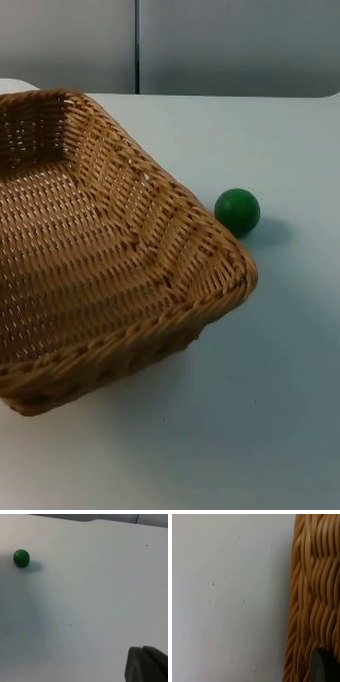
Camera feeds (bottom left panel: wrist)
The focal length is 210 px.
Please tell me the depth of the ball at column 21, row 557 as seen from the camera.
53.6 centimeters
the ball at column 21, row 557, width
4.2 centimeters
